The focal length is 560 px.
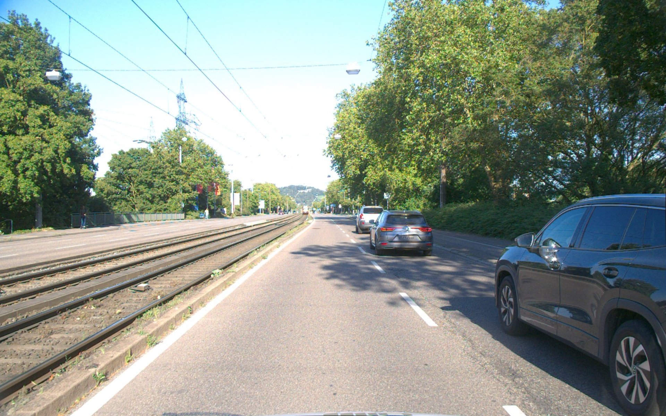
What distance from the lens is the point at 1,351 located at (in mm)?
7240

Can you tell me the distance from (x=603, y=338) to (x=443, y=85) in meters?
30.0

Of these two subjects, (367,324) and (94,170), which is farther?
(94,170)

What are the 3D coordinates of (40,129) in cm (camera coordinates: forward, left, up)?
(4032, 2148, 516)

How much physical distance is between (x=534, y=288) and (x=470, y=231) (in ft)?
89.3

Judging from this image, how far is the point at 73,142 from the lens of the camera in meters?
45.5

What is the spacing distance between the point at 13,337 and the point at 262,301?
11.8ft

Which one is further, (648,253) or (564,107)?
(564,107)

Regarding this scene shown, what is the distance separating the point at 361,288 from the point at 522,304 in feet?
15.0

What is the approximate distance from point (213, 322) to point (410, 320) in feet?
8.78

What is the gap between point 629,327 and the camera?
4.31 meters

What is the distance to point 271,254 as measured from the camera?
1818 cm

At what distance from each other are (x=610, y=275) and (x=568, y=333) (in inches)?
36.2

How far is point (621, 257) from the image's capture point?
15.0ft

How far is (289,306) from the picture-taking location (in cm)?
870

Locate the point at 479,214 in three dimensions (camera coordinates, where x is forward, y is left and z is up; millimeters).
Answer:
(30475, -7672, -489)

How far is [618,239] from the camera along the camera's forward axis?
183 inches

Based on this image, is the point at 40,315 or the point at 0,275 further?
the point at 0,275

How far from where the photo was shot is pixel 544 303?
5.81 metres

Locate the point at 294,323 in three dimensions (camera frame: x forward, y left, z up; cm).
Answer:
(736, 58, -149)

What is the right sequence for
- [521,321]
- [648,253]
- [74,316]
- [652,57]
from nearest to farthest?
[648,253], [521,321], [74,316], [652,57]

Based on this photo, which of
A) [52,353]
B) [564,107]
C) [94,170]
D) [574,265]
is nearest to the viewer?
[574,265]

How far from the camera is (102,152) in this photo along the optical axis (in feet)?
155
